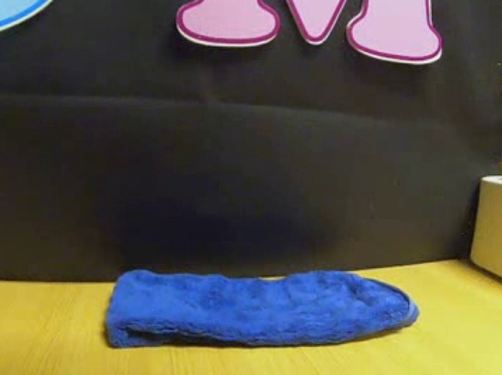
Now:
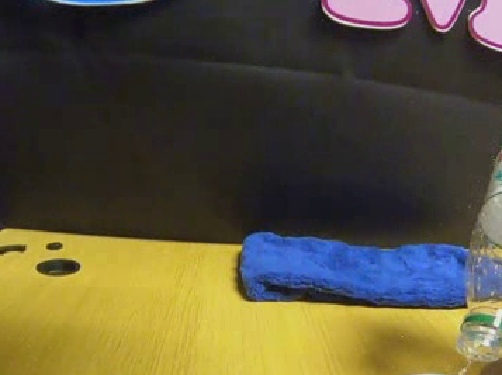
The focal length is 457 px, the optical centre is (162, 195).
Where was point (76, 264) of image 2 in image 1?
out of view
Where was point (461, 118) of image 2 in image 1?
[341, 137]
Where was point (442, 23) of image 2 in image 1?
[315, 34]
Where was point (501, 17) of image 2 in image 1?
[384, 23]
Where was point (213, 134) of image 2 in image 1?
[67, 170]
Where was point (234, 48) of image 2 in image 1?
[83, 78]
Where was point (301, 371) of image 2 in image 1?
out of view
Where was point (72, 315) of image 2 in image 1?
out of view
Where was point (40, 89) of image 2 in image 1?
out of view
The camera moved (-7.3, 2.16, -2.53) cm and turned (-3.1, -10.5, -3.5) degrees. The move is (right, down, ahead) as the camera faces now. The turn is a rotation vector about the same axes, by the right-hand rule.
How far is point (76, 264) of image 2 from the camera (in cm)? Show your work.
Same point in image 1: out of view, so can't triangulate
Estimated depth ≈ 57.7 cm
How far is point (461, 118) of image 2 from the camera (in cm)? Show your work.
Same point in image 1: (341, 137)
Lens distortion: too large to triangulate
Estimated depth ≈ 50.0 cm
